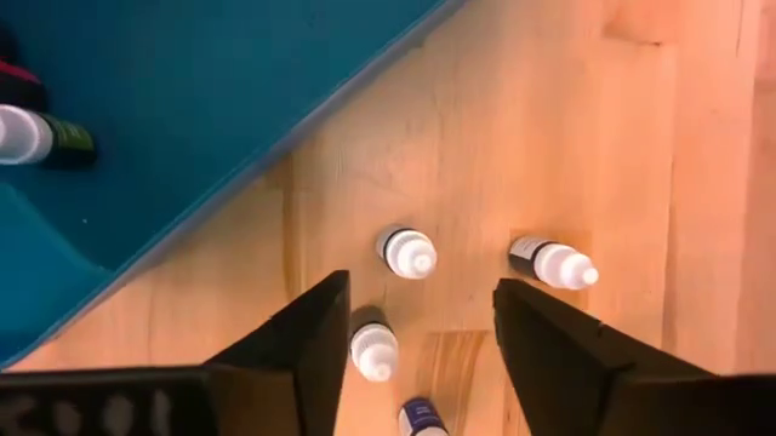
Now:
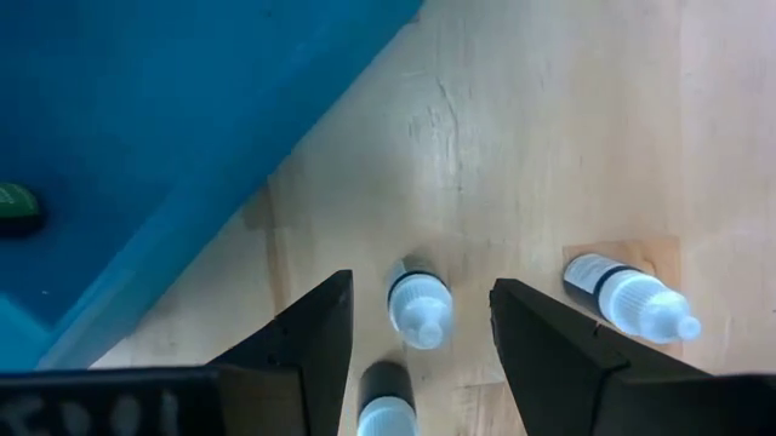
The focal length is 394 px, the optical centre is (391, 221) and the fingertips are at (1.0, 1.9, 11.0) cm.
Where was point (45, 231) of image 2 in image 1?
[95, 169]
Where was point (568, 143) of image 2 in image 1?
[520, 151]
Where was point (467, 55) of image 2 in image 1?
[456, 74]
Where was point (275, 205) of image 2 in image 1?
[295, 173]
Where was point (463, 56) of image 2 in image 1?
[453, 75]
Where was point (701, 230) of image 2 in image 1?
[606, 227]
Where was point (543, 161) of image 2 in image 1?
[502, 162]
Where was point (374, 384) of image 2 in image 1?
[362, 317]
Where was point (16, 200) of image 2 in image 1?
[81, 136]
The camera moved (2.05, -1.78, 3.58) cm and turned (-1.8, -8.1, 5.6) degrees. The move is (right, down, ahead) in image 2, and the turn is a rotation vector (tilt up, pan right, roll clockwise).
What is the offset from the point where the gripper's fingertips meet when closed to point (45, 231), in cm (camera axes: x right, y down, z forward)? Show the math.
Match in image 1: (95, 169)
Lens distortion: small
Corrected for the turn = (95, 169) rotated by (1.8, 8.1, -5.6) degrees = (170, 186)
Disparity in x = 170 - 45 = 125 px
Pixels from centre = 170 - 391 = -221 px
Depth = (focal length × move right - pixels from centre × move ahead) / disparity = (394 × 2.05 - (-221) × 3.58) / 125 = (807.7 - (-791.18)) / 125 = 1598.88 / 125 = 12.8 cm
Right of the camera ≈ -11.4 cm
Down from the camera ≈ 0.3 cm
From the fingertips = (right, down, depth) - fingertips = (-11.4, 0.3, 12.8) - (1.0, 1.9, 11.0) = (-12.4, -1.6, 1.8) cm
Between the fingers? no
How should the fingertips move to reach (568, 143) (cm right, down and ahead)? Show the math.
Match in image 1: (520, 151)
Lens distortion: small
Corrected for the turn = (520, 151) rotated by (1.8, 8.1, -5.6) degrees = (577, 118)
Disparity in y = 118 - 143 = -25 px
Pixels from centre = 118 - 221 = -103 px
Depth = (focal length × move down - pixels from centre × move ahead) / disparity = (394 × (-1.78) - (-103) × 3.58) / (-25) = (-701.32 - (-368.74)) / (-25) = -332.58 / (-25) = 13.3 cm
Right of the camera = (x - centre x) × depth / focal length = (568 - 391) × 13.3 / 394 = 6.0 cm
Down from the camera = (y - centre y) × depth / focal length = (143 - 221) × 13.3 / 394 = -2.6 cm
From the fingertips = (right, down, depth) - fingertips = (6.0, -2.6, 13.3) - (1.0, 1.9, 11.0) = (5.0, -4.5, 2.3) cm
Between the fingers? no
